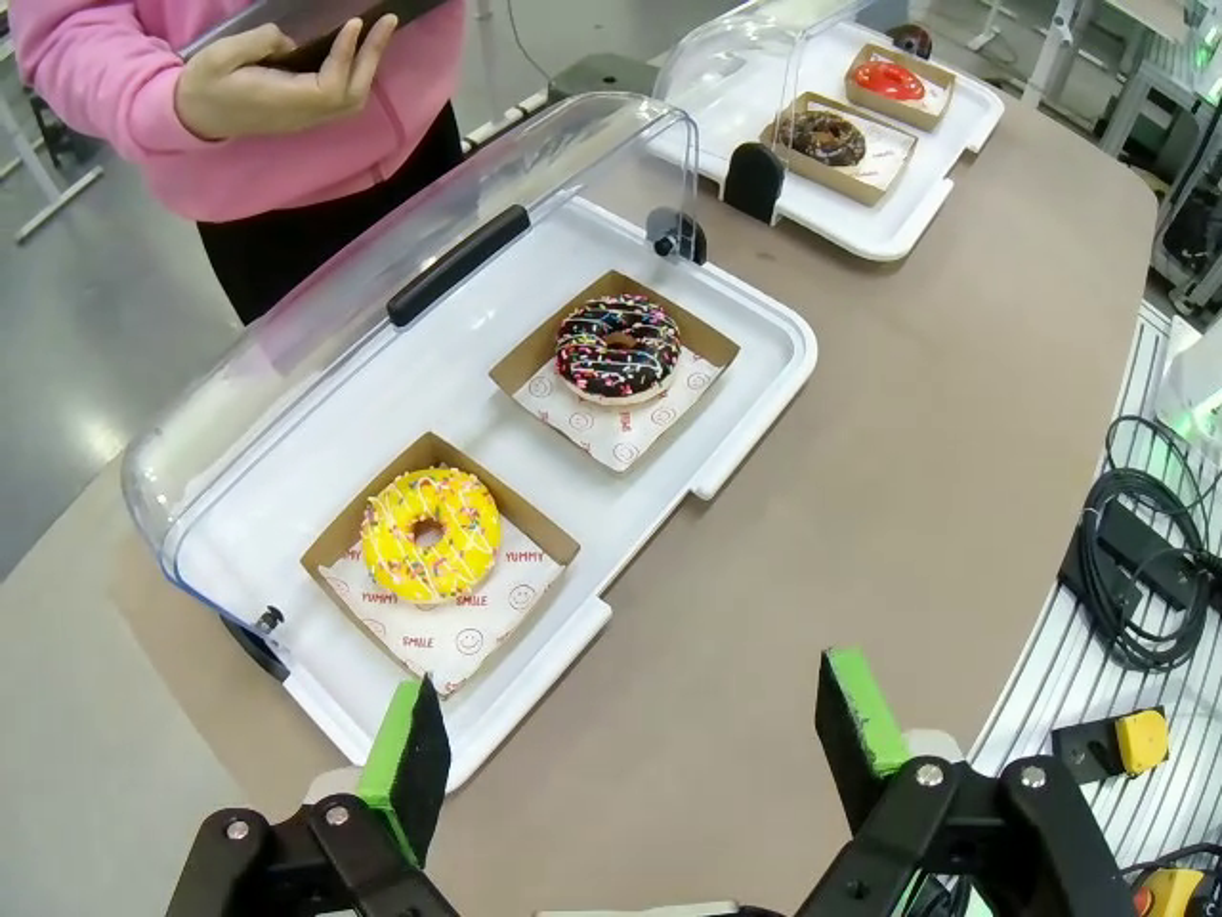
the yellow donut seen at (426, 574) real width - 4 inches
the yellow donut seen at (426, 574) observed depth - 17 inches
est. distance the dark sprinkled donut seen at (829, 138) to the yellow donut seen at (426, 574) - 23 inches
